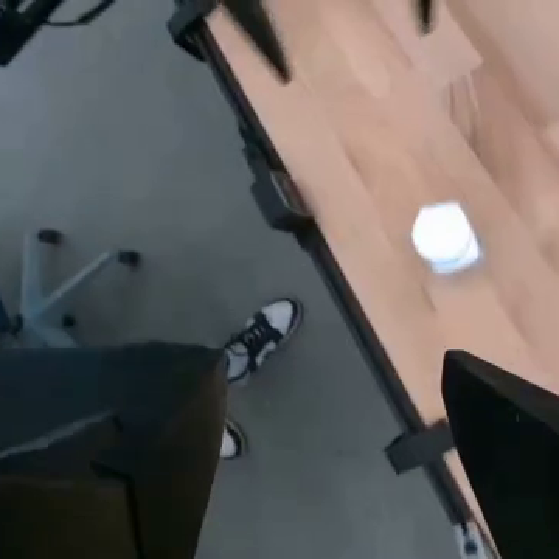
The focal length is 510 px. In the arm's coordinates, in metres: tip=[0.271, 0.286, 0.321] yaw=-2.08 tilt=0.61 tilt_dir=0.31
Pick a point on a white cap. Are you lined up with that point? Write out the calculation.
White cap: at (446, 246)
Where the gripper would land if it went straight down: (494, 321)
Gap right in the image ~ -0.022 m
Gap up in the image ~ 0.053 m
Image right, in the arm's axes = (cos(yaw), sin(yaw)) = (cos(-2.08), sin(-2.08)) = (-0.487, -0.873)
Image up, in the arm's axes = (-sin(yaw), cos(yaw)) = (0.873, -0.487)
Move = gap right * image right + gap up * image up = -0.022 * (-0.487, -0.873) + 0.053 * (0.873, -0.487) = (0.057, -0.007) m
New position = tip + move = (0.271, 0.286) + (0.057, -0.007) = (0.328, 0.279) m
Length of the move = sqrt(0.057**2 + (-0.007)**2) = 0.057 m
Lined up (within 0.02 m)? 0.057 >= 0.02, so no
